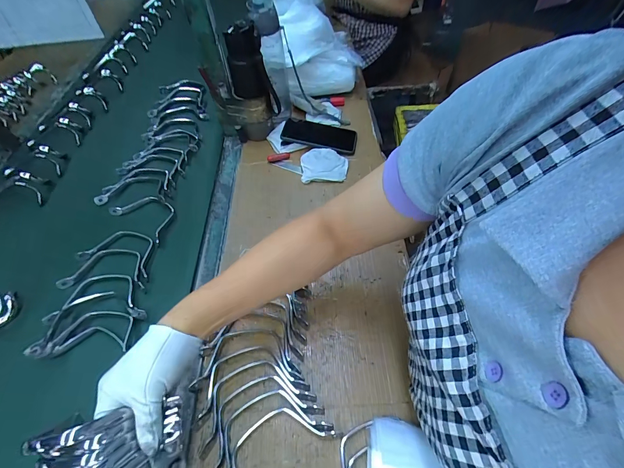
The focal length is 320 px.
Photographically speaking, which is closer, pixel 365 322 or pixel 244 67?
pixel 365 322

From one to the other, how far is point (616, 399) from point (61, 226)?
2.785 ft

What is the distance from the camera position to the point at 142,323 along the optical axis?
1.574 feet

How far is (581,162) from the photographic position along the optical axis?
0.584ft

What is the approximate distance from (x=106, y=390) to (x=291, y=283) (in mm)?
212

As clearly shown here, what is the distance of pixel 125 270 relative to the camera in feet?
1.779

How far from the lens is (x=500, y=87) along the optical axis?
21.5cm

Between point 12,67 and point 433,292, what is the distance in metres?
1.457

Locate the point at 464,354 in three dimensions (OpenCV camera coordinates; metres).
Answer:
(0.112, 0.088, 0.238)

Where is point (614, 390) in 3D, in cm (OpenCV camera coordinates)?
(13.9, 7.2, 14.9)

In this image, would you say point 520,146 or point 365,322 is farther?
point 365,322

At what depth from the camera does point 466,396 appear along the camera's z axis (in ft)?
0.742

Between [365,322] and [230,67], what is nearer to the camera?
[365,322]

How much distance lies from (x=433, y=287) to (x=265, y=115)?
58.6 centimetres

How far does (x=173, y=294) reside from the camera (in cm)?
53.5

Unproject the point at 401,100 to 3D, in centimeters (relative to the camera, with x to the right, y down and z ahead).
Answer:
(37.5, -55.7, 135.0)

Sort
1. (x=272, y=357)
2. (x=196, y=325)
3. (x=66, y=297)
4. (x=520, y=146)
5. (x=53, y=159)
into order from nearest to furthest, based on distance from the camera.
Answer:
1. (x=520, y=146)
2. (x=196, y=325)
3. (x=272, y=357)
4. (x=66, y=297)
5. (x=53, y=159)

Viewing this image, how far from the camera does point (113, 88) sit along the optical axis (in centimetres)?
91.1

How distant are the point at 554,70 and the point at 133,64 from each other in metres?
1.216

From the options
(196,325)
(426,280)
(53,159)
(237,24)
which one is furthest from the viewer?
(53,159)

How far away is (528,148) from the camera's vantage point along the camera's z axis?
0.674ft

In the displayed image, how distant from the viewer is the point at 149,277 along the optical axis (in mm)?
529

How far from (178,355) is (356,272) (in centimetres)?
29.6
